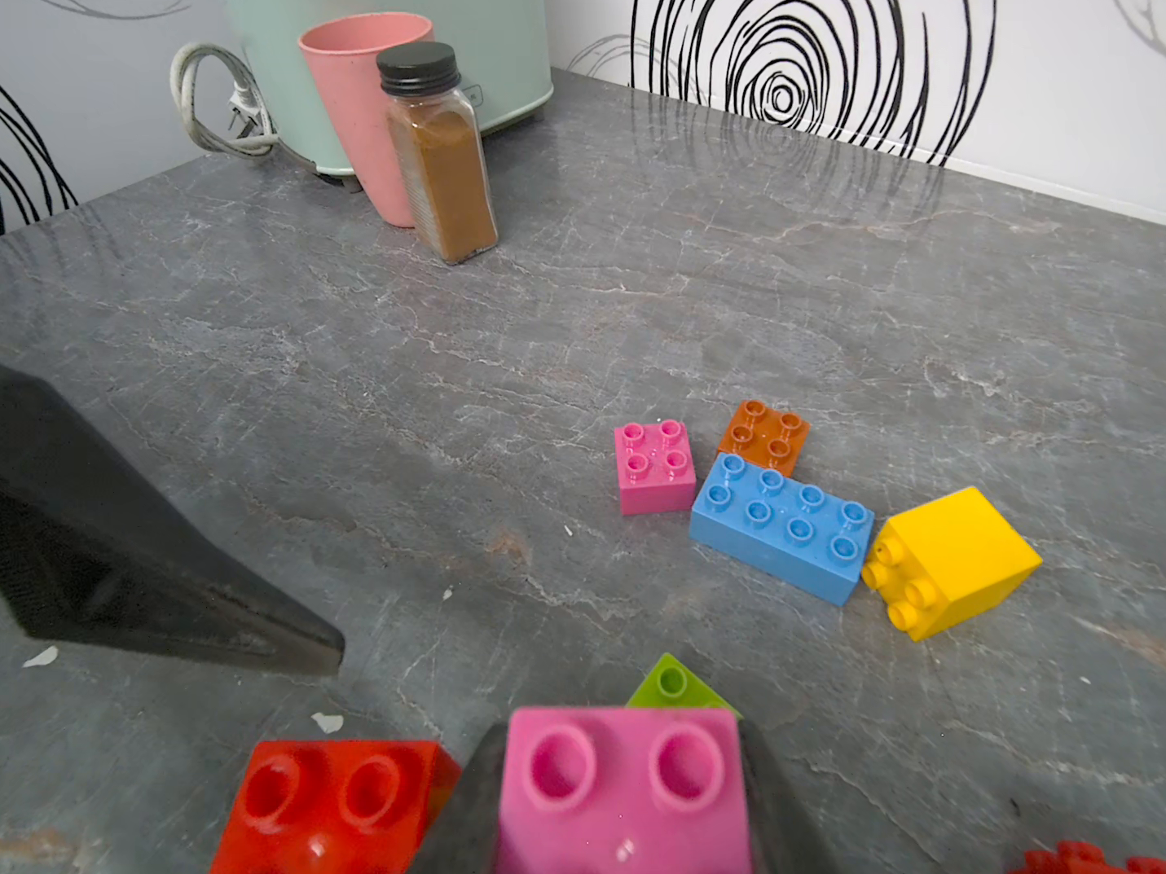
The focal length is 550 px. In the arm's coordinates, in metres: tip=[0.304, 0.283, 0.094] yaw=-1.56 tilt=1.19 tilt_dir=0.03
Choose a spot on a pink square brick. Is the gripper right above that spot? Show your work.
Pink square brick: pixel (623, 789)
Where the gripper would land: (622, 750)
Offset right in the picture ≈ 0.001 m
Offset up in the picture ≈ -0.010 m
Picture right, in the arm's axes = (cos(yaw), sin(yaw)) = (cos(-1.56), sin(-1.56)) = (0.011, -1.000)
Picture up, in the arm's axes = (-sin(yaw), cos(yaw)) = (1.000, 0.011)
Move = offset right * picture right + offset up * picture up = 0.001 * (0.011, -1.000) + (-0.010) * (1.000, 0.011) = (-0.010, -0.001) m
Goal = tip + move = (0.304, 0.283) + (-0.010, -0.001) = (0.294, 0.282) m
Length of the move = sqrt((-0.010)^2 + (-0.001)^2) = 0.010 m
Lined up (within 0.02 m)? 0.010 < 0.02, so yes
